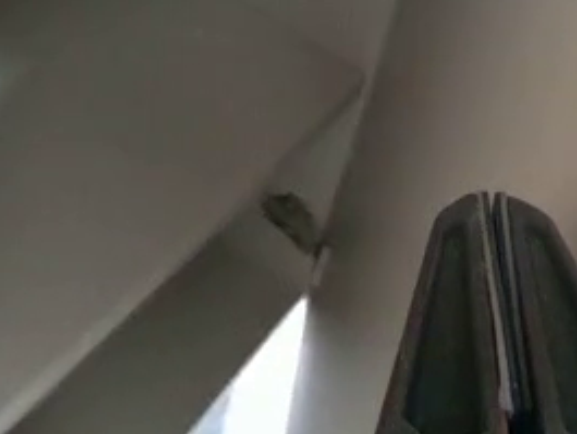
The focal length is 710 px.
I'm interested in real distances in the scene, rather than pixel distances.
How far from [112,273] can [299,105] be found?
175mm

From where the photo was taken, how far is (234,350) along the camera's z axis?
26.60 inches

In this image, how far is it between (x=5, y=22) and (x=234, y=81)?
5.46 inches

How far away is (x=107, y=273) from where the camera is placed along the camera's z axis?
1.230 feet

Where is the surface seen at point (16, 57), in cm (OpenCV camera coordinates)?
(-15.6, -9.3, 46.7)

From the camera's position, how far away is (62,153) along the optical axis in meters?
0.42

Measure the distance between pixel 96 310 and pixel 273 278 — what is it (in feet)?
1.20

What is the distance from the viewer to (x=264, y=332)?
68.9cm

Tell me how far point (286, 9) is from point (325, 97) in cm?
7.7

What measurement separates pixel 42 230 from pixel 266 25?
0.23 meters

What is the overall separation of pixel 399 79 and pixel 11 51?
23.1 centimetres

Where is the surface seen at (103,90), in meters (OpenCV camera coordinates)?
(-0.106, -0.075, 0.460)

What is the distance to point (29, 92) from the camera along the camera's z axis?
0.45 metres

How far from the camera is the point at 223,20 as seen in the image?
0.53 metres

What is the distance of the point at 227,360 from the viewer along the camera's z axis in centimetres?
66.4

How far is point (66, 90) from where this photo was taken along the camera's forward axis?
455 mm

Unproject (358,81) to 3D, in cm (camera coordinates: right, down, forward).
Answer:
(5.1, -9.6, 51.4)

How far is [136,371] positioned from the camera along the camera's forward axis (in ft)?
2.10
